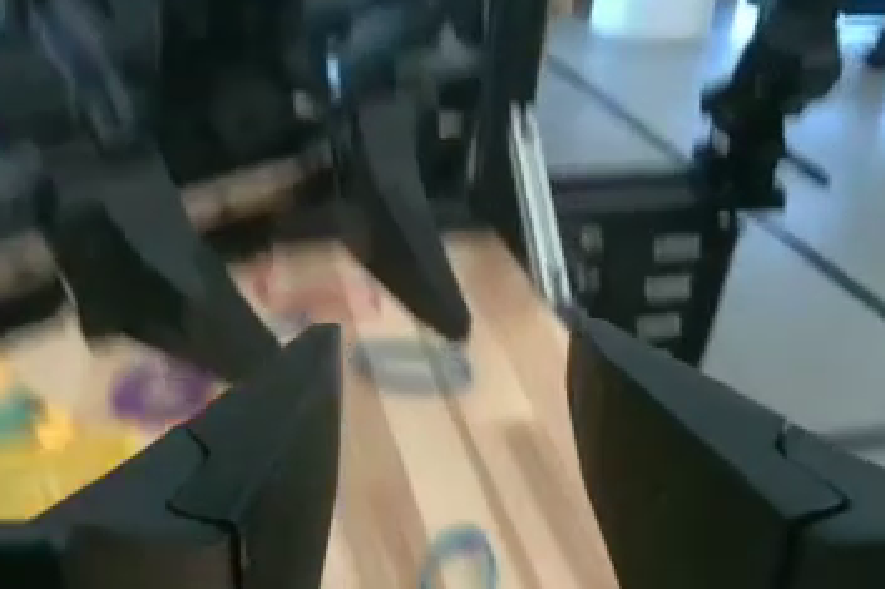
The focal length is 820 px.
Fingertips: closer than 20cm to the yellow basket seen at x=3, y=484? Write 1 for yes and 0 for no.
0

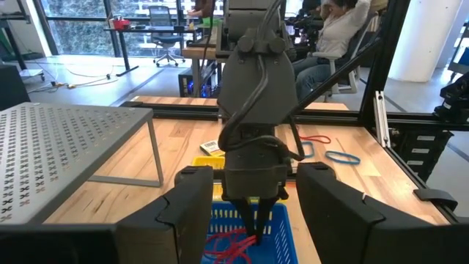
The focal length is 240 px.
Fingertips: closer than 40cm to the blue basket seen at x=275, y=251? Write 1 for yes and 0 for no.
1

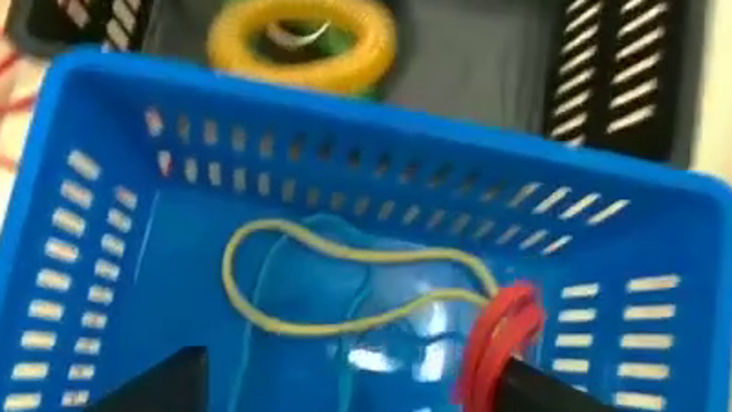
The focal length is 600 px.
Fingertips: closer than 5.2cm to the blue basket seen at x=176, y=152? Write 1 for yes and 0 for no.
0

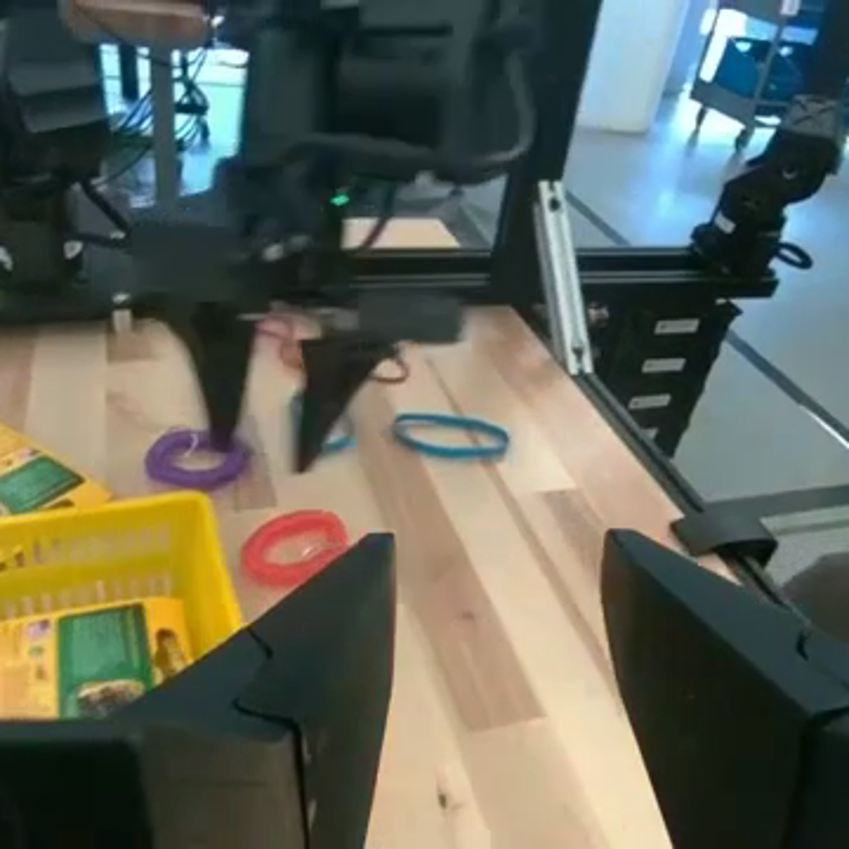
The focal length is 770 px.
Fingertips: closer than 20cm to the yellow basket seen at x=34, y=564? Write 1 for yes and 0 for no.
0

